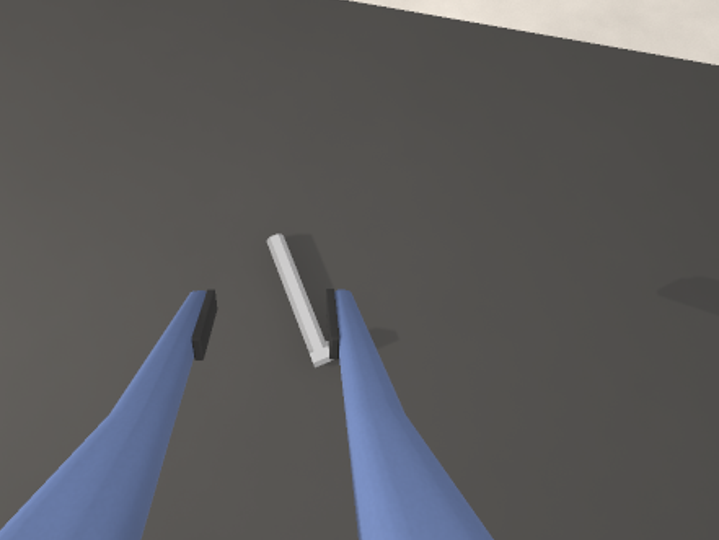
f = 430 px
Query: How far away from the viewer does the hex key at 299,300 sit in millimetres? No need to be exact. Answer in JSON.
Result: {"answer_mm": 202}
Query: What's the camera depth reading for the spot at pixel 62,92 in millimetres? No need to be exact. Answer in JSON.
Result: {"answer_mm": 215}
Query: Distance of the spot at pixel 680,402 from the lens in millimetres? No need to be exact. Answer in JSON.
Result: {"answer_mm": 222}
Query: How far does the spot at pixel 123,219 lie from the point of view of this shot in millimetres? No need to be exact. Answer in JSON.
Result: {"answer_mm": 207}
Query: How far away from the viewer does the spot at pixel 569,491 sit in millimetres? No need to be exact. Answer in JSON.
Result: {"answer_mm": 209}
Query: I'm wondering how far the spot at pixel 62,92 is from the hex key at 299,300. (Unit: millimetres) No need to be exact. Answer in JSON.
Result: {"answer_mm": 183}
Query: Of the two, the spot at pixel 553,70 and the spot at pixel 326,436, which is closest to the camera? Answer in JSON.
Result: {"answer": "spot at pixel 326,436"}
